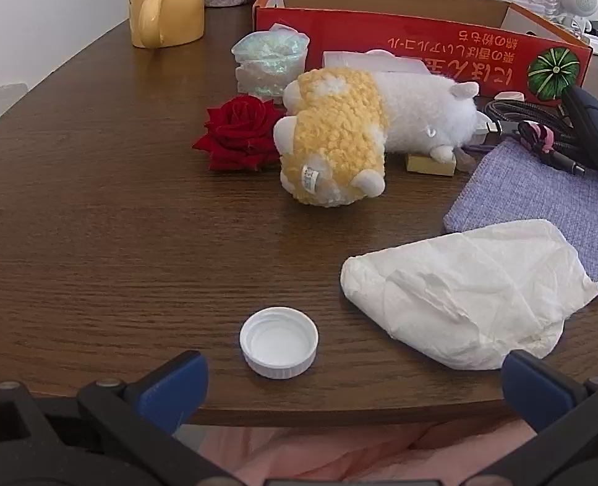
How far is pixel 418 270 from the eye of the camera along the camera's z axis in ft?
0.648

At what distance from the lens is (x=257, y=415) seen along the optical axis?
161 mm

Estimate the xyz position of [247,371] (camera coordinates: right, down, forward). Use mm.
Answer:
(-21, 50, 174)

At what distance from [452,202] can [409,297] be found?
99 millimetres

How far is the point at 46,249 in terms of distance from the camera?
0.226 m

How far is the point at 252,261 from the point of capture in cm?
22.3

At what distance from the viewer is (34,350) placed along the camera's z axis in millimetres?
176

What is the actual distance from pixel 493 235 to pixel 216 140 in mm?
171

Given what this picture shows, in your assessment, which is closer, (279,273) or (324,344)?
(324,344)

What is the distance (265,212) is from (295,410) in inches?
4.78

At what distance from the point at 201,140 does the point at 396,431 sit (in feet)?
0.674

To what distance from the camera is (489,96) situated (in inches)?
15.79

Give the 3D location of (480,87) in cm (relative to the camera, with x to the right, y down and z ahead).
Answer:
(16.9, -14.8, 39.5)

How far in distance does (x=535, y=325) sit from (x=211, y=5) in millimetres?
730

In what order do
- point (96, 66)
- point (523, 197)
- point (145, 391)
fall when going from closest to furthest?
point (145, 391) < point (523, 197) < point (96, 66)

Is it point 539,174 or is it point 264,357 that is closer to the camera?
point 264,357

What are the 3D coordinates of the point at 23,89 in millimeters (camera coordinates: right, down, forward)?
(-654, -350, 896)

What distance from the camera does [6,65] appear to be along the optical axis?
2.806 ft

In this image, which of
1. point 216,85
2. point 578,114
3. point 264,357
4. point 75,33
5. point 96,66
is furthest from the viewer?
point 75,33

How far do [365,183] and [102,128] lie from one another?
0.232m

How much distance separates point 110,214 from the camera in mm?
250

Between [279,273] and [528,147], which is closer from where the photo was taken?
[279,273]

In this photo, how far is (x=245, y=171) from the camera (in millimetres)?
286
